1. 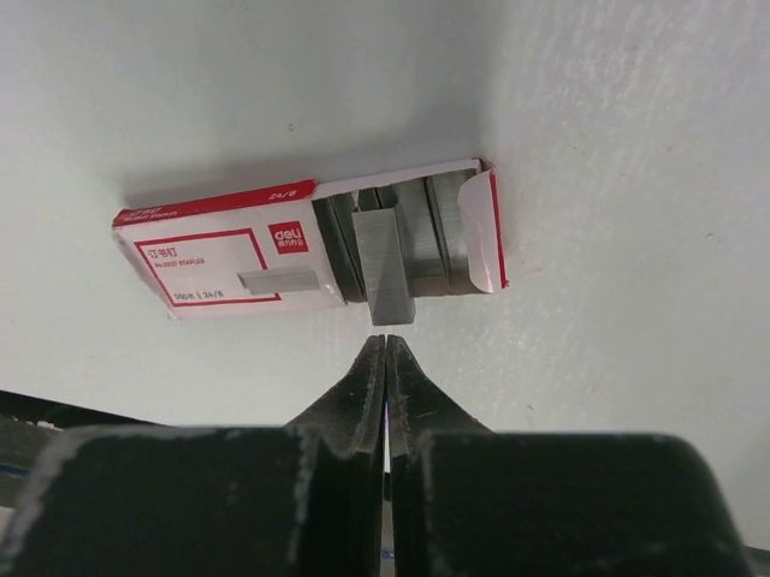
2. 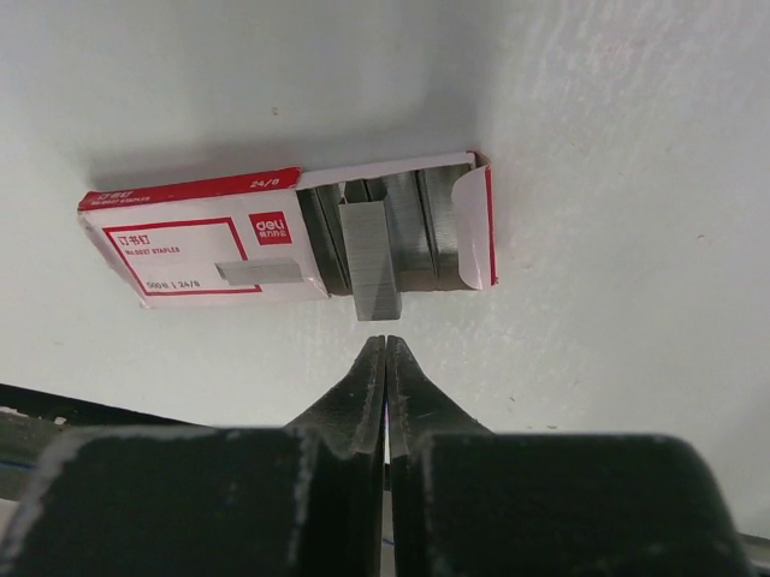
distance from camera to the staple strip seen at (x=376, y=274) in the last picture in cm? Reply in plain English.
In camera coordinates, the staple strip seen at (x=376, y=274) in the last picture has a depth of 14.0 centimetres.
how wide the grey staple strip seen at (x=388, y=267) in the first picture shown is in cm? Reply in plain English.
Width-wise, the grey staple strip seen at (x=388, y=267) in the first picture shown comes in at 1.3 centimetres.
